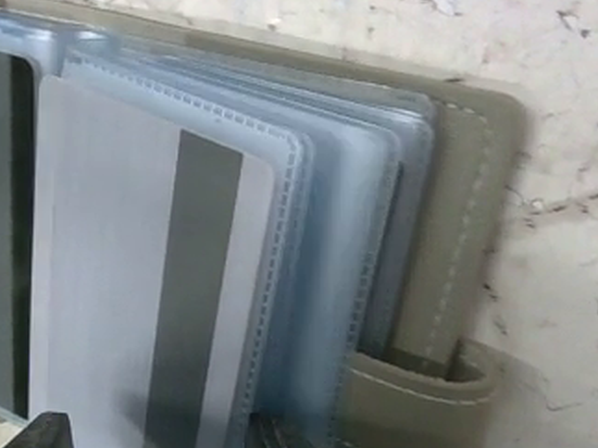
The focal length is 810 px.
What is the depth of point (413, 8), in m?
0.124
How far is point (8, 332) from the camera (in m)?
0.181
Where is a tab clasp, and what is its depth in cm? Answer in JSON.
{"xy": [415, 417], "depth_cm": 13.9}
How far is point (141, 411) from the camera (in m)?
0.159
